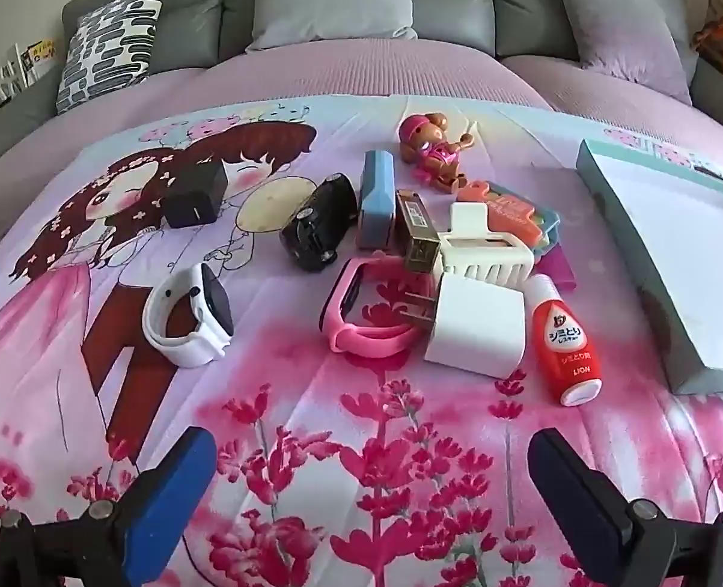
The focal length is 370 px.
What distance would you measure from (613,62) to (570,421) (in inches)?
38.69

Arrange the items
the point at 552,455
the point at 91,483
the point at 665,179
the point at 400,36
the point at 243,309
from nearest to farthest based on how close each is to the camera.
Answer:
the point at 552,455, the point at 91,483, the point at 243,309, the point at 665,179, the point at 400,36

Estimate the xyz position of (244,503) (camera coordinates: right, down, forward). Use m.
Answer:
(-0.048, 0.083, 0.125)

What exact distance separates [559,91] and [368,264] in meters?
0.638

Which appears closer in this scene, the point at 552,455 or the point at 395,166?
the point at 552,455

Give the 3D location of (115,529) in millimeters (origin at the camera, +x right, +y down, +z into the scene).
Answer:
(-53, 49, 53)

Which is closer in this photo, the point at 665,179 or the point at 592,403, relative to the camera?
the point at 592,403

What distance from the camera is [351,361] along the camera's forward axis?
17.2cm

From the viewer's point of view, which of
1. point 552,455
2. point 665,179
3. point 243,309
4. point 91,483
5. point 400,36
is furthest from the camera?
point 400,36

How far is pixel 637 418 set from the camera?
0.136 meters

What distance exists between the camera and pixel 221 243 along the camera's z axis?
0.239m

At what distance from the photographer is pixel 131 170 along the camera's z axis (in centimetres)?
32.3

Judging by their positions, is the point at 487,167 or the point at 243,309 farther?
the point at 487,167

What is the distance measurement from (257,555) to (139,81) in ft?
3.784

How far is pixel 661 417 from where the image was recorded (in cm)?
13.4

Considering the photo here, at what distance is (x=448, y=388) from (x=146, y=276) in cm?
20.3

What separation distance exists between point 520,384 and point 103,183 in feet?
1.374

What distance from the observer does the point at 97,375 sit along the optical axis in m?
0.168

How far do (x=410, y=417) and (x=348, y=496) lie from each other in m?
0.043

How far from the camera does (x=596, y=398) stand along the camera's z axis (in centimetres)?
14.7

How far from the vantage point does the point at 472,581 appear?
0.099 meters

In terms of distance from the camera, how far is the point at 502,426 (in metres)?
0.143

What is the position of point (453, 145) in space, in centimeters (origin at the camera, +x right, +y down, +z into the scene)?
(7.1, -11.7, 26.6)
